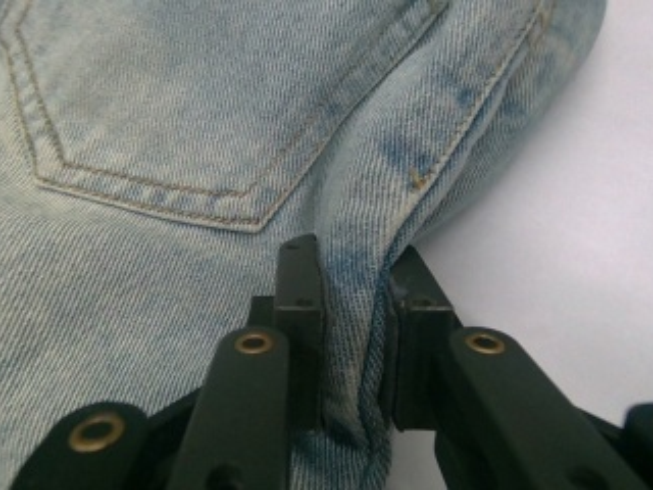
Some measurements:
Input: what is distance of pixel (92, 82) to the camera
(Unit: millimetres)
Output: About 131 mm.
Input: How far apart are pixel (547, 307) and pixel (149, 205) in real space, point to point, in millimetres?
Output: About 105 mm.
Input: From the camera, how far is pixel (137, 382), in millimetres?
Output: About 87 mm.
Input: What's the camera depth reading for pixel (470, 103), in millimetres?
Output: About 93 mm.
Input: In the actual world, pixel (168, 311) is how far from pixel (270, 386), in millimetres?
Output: About 45 mm.
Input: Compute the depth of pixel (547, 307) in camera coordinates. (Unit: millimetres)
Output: About 116 mm.
